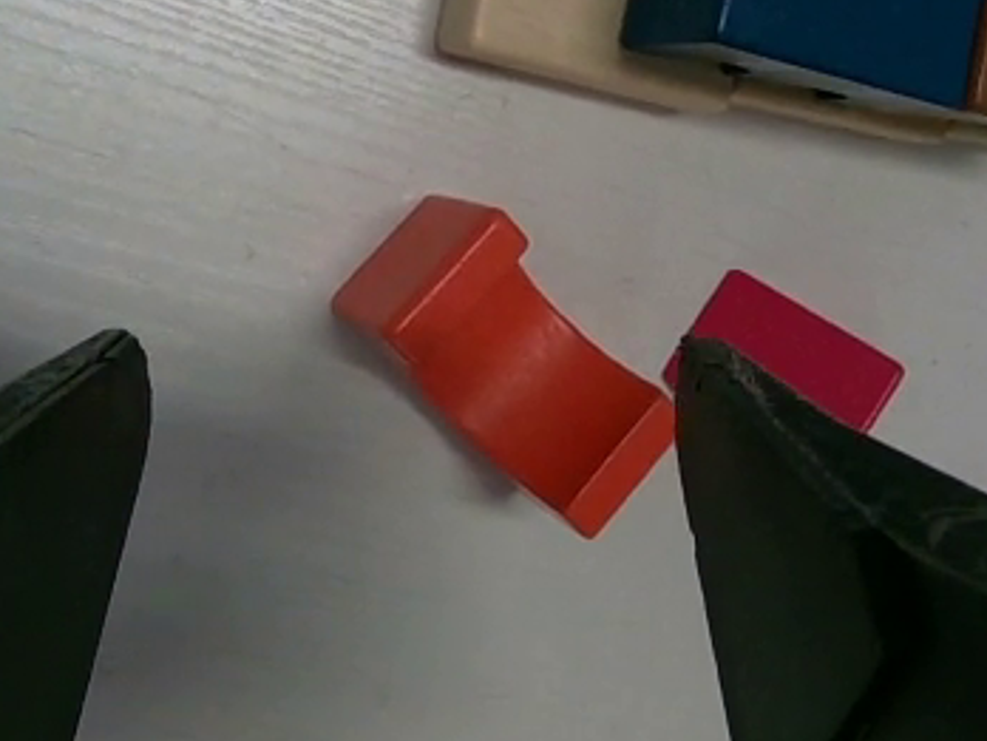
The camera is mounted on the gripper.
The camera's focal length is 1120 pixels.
> Would cropping away the left half of this picture keep the red block at x=812, y=353 in view?
Yes
> A lid slides in horizontally and hides the red block at x=812, y=353 only after hiding the red-orange block at x=554, y=410. From which side of the image does it enter: right or left?
Left
